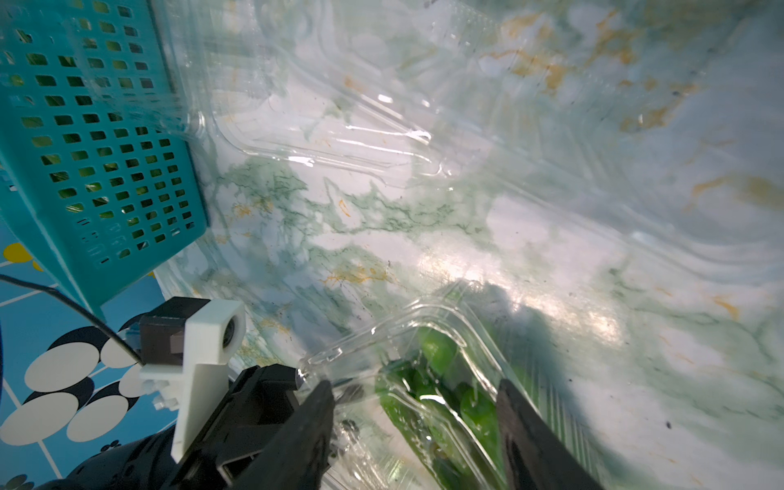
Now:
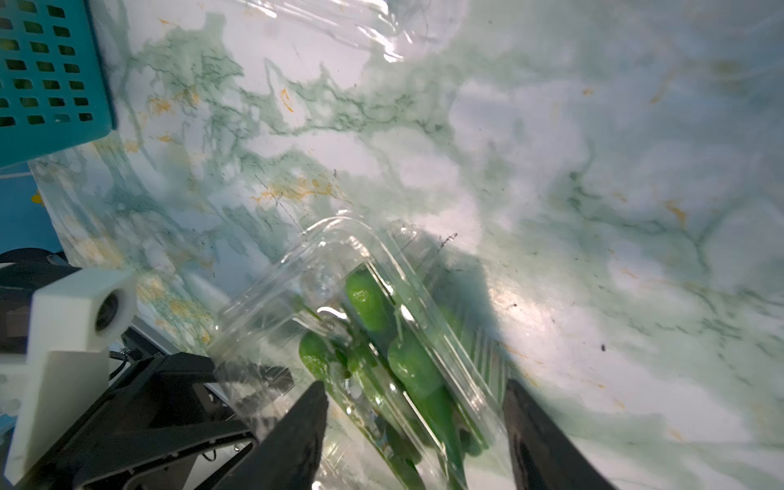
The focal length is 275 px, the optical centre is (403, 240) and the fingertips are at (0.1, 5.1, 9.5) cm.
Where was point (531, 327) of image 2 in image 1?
[589, 400]
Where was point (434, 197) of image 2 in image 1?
[480, 284]
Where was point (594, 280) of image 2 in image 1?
[649, 363]
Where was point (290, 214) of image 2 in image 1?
[353, 294]
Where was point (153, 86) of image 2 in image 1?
[236, 196]
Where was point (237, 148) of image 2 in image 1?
[305, 242]
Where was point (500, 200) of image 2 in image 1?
[543, 289]
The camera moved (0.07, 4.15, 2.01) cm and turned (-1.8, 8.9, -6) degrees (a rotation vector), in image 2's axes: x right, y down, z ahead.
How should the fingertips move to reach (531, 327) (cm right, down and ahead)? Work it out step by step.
In image 1: (589, 400)
Lens distortion: small
Without the rotation = (589, 400) rotated by (1.8, -8.9, 6) degrees = (515, 391)
Parallax in y = 391 - 327 = 64 px
Pixels from centre = 391 - 240 = 151 px
Depth = (focal length · move down - pixels from centre · move ahead) / parallax = (275 · 4.15 - 151 · 2.01) / 64 = (1141.25 - 303.51) / 64 = 837.74 / 64 = 13.1 cm
Right of the camera ≈ 6.1 cm
Down from the camera ≈ 3.9 cm
From the fingertips = (right, down, depth) - fingertips = (6.1, 3.9, 13.1) - (0.1, 5.1, 9.5) = (6.0, -1.2, 3.6) cm
Between the fingers? no
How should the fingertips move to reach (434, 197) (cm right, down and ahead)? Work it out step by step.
In image 1: (480, 284)
Lens distortion: small
Without the rotation = (480, 284) rotated by (1.8, -8.9, 6) degrees = (431, 279)
Parallax in y = 279 - 197 = 82 px
Pixels from centre = 279 - 240 = 39 px
Depth = (focal length · move down - pixels from centre · move ahead) / parallax = (275 · 4.15 - 39 · 2.01) / 82 = (1141.25 - 78.39) / 82 = 1062.86 / 82 = 13.0 cm
Right of the camera = (x - centre x) · depth / focal length = (434 - 403) · 13.0 / 275 = 1.5 cm
Down from the camera = (y - centre y) · depth / focal length = (197 - 240) · 13.0 / 275 = -2.0 cm
From the fingertips = (right, down, depth) - fingertips = (1.5, -2.0, 13.0) - (0.1, 5.1, 9.5) = (1.4, -7.1, 3.5) cm
Between the fingers? no
